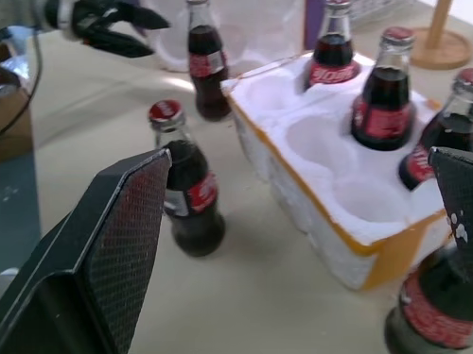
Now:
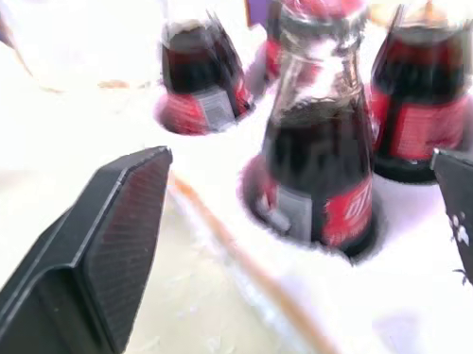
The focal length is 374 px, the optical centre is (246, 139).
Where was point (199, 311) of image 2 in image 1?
[246, 205]
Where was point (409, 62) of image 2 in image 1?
[379, 87]
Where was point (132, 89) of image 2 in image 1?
hidden
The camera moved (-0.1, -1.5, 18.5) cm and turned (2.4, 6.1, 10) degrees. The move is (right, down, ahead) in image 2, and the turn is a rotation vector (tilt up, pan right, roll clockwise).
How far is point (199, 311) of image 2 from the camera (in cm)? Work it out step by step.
In image 1: (246, 205)
Lens distortion: small
With the camera's turn undone = (246, 205) rotated by (-2.4, -6.1, -10) degrees = (219, 224)
Parallax in y = 224 - 311 = -87 px
Pixels from centre = 224 - 139 = 85 px
Depth = (focal length * move down - pixels from centre * move ahead) / parallax = (374 * (-1.5) - 85 * 18.5) / (-87) = (-561 - 1572.5) / (-87) = -2133.5 / (-87) = 24.5 cm
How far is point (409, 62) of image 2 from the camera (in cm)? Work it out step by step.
In image 1: (379, 87)
Lens distortion: small
With the camera's turn undone = (379, 87) rotated by (-2.4, -6.1, -10) degrees = (326, 86)
Parallax in x = 326 - 409 = -83 px
Pixels from centre = 326 - 246 = 80 px
Depth = (focal length * move right - pixels from centre * move ahead) / parallax = (374 * (-0.1) - 80 * 18.5) / (-83) = (-37.4 - 1480) / (-83) = -1517.4 / (-83) = 18.3 cm
